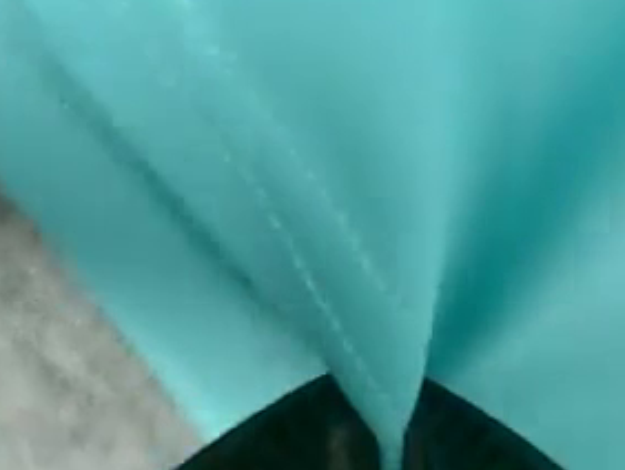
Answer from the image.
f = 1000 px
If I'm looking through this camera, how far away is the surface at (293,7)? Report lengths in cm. Approximately 10.8 centimetres
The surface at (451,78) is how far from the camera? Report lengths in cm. Approximately 10.9 centimetres
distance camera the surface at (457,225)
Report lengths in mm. Approximately 120 millimetres
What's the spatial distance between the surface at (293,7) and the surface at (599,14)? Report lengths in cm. Approximately 3.3 centimetres
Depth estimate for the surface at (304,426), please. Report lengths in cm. Approximately 11.8 centimetres
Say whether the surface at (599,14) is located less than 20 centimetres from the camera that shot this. Yes
